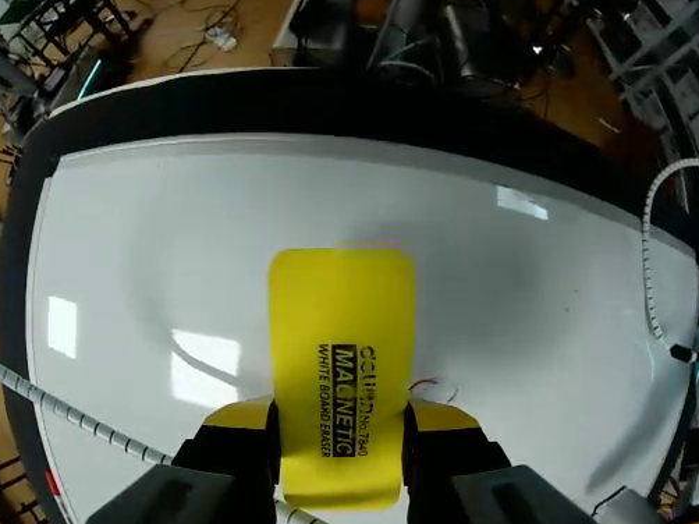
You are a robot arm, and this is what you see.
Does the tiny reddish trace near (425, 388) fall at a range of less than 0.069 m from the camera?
No
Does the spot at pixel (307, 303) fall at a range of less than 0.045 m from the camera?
No
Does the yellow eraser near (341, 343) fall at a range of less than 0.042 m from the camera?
No
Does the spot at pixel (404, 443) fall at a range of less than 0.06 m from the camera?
No
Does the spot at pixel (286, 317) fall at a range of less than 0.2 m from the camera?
Yes
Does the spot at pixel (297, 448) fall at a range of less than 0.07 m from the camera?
No
